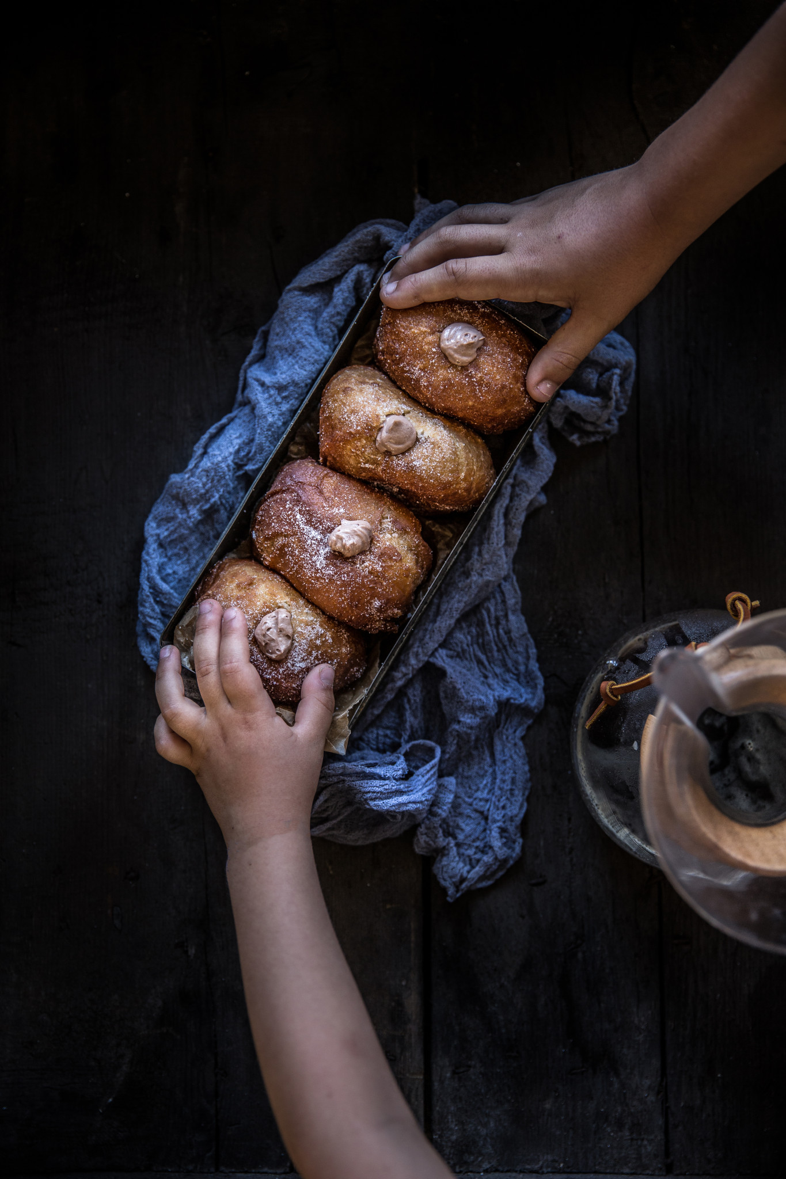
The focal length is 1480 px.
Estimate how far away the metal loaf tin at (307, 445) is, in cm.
70.5
